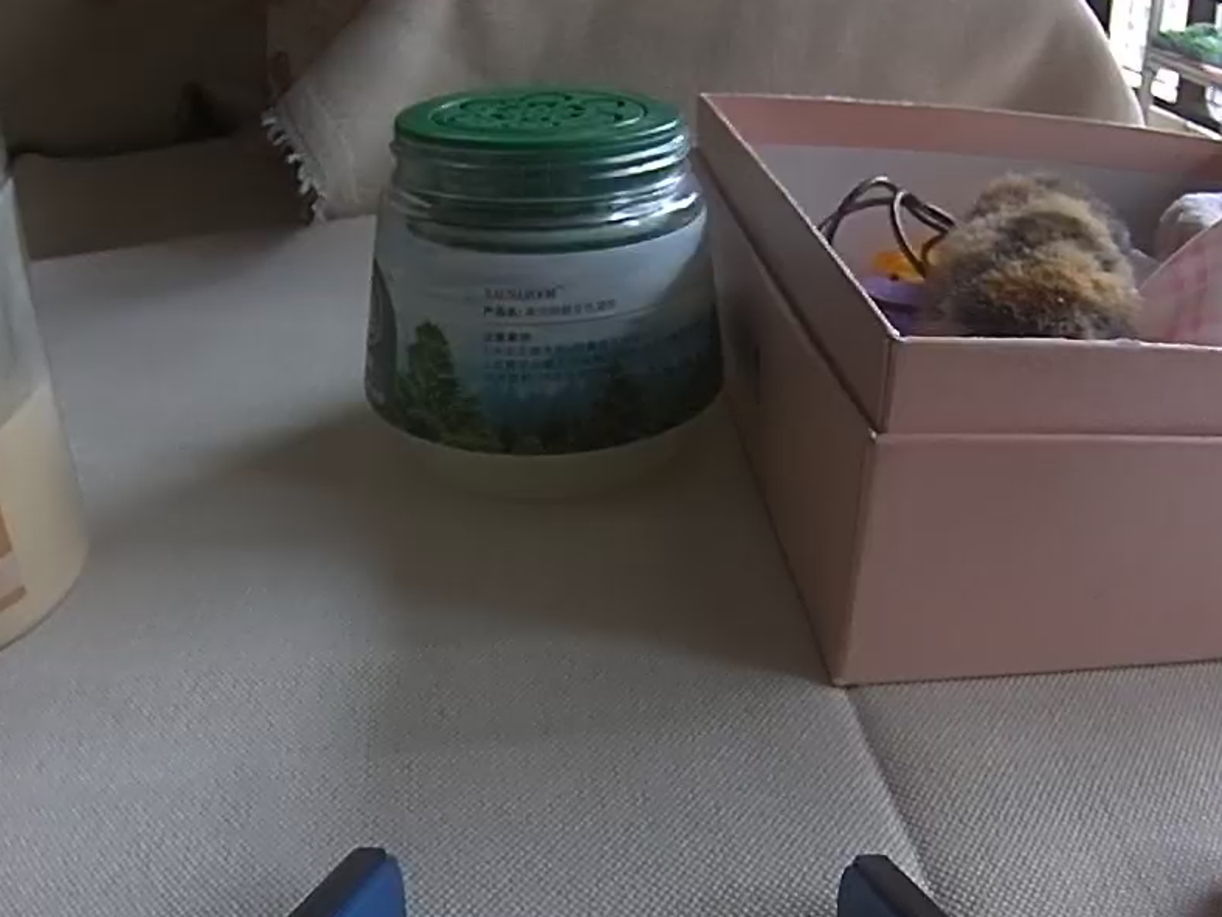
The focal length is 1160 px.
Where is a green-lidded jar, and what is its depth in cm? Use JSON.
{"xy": [535, 298], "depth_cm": 22.8}
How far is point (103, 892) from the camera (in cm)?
16.6
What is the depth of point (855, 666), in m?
0.20
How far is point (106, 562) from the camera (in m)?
0.24
